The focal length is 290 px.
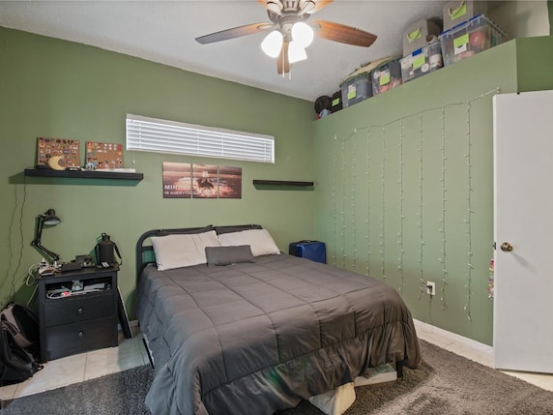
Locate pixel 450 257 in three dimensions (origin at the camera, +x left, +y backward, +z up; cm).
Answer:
(-160, -257, -46)

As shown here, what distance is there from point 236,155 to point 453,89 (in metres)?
2.42

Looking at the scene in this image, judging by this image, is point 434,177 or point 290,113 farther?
point 290,113

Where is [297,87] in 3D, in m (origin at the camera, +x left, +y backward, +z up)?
(-0.29, -3.85, 1.62)

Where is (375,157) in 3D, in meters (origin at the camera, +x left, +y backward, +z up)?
(-1.15, -3.27, 0.58)

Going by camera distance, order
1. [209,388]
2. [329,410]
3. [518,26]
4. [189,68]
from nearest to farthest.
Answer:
[209,388]
[329,410]
[518,26]
[189,68]

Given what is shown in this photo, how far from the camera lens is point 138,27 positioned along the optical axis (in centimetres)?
259

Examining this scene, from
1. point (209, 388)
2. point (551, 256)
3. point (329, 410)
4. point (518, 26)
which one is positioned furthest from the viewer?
point (518, 26)

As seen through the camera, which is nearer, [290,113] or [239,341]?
[239,341]

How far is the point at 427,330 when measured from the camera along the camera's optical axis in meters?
2.74

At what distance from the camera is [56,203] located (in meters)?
2.71

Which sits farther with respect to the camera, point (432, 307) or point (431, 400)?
point (432, 307)

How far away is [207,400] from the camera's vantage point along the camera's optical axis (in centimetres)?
129

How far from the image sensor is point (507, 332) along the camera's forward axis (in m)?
2.07

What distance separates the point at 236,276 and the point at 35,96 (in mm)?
2419

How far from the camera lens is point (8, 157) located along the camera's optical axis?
2.54 m

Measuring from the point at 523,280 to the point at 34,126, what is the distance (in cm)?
420

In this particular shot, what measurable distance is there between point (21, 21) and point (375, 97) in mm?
3363

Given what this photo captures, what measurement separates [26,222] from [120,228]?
28.4 inches

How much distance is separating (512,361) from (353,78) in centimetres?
314

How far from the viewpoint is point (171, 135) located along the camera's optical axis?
3250mm

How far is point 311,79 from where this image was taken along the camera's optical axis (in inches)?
142

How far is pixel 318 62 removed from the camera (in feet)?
10.4
